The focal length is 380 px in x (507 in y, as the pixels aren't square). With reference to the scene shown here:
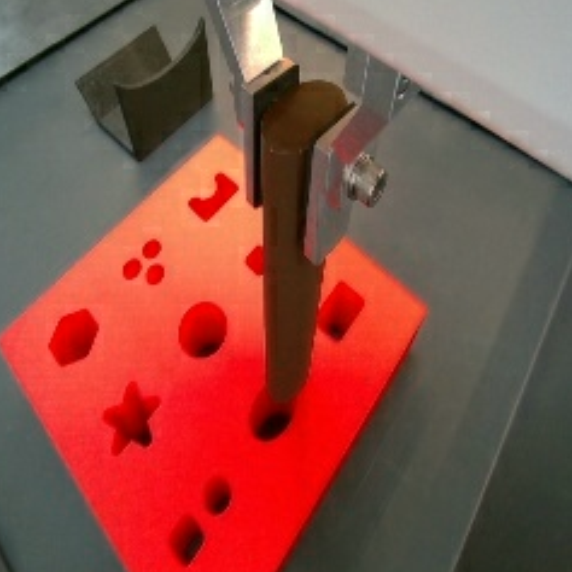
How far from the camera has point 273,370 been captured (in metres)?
0.21

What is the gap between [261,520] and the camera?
22.2 centimetres

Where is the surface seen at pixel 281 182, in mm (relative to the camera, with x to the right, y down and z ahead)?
(-2, -25, 121)

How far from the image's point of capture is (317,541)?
0.26 meters

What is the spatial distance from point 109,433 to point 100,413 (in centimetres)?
1.3

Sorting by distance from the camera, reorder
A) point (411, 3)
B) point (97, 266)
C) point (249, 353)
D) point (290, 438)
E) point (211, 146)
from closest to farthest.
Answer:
point (411, 3)
point (290, 438)
point (249, 353)
point (97, 266)
point (211, 146)

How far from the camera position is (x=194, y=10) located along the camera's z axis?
0.56m

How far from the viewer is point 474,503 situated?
0.902 ft

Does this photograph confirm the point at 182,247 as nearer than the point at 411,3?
No

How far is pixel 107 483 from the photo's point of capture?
0.747 feet

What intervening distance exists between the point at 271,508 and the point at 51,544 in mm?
162

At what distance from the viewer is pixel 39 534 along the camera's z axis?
0.26 m

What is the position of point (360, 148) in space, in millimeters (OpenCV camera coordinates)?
(21, -29, 106)

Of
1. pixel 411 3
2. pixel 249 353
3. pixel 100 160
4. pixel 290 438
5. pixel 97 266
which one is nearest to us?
pixel 411 3

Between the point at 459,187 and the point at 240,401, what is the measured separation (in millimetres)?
300

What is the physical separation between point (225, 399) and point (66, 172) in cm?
30.4

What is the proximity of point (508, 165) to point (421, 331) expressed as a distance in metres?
0.20

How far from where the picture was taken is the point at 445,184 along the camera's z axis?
41.1 centimetres

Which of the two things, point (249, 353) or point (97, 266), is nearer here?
point (249, 353)

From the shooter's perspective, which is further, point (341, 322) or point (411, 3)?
point (341, 322)

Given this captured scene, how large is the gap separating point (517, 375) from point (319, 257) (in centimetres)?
26.6

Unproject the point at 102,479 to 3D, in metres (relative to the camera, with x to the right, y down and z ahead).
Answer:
(-0.114, 0.090, 0.229)

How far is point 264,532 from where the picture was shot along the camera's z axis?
21.9 cm
